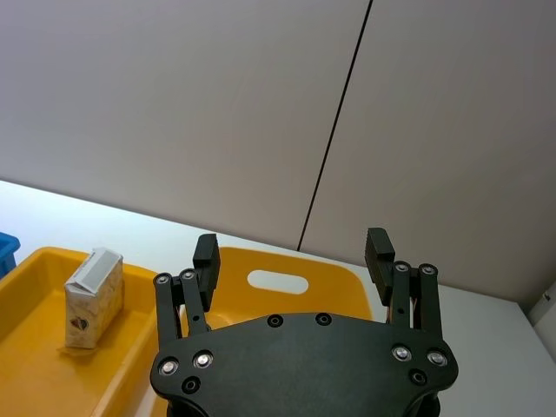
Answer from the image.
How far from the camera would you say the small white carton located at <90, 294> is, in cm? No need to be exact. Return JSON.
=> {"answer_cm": 34}
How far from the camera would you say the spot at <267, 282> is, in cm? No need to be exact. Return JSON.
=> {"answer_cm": 56}
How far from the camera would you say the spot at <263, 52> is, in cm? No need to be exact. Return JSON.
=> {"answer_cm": 44}
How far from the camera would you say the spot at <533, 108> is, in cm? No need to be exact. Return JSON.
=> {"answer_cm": 42}
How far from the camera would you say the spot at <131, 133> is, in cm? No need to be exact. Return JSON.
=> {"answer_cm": 56}
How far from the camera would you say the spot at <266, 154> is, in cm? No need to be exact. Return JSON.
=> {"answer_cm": 54}
